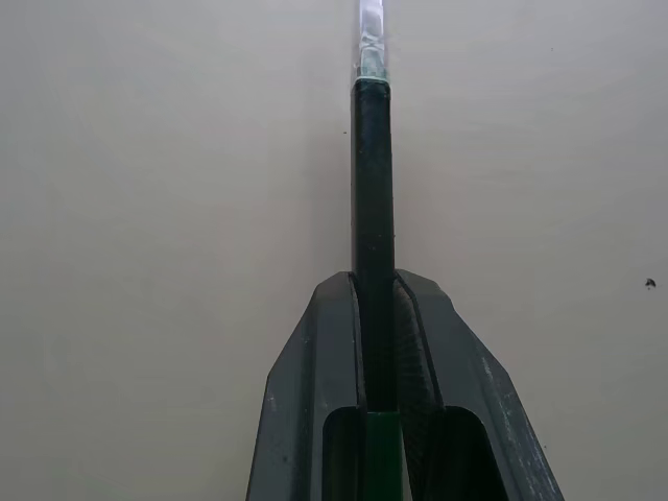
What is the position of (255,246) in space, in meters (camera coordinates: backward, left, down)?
(-0.108, 0.021, -0.001)

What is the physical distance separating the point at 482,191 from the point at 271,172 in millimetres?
59

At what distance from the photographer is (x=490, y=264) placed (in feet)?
0.36

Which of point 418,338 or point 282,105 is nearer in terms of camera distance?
point 418,338

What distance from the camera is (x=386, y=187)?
0.09 m

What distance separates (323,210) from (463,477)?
70 millimetres

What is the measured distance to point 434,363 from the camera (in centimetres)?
6.5

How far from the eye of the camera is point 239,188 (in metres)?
0.11

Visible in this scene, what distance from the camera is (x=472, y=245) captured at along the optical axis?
11.1cm

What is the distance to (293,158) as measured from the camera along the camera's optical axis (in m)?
0.11

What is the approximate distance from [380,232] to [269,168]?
4.0 centimetres

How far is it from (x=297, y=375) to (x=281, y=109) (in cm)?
7.9

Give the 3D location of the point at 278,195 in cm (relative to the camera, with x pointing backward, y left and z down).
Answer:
(-11.1, 1.5, -1.5)

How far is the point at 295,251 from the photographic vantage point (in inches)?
4.26

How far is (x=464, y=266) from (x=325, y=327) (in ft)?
0.18

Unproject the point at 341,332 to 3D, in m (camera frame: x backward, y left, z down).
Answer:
(-0.070, -0.001, 0.014)

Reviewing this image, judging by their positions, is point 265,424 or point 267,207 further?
point 267,207

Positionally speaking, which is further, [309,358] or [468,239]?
[468,239]

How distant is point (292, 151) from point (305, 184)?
10 mm

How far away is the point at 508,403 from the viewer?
0.06 meters

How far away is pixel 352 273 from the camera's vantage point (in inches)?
3.73
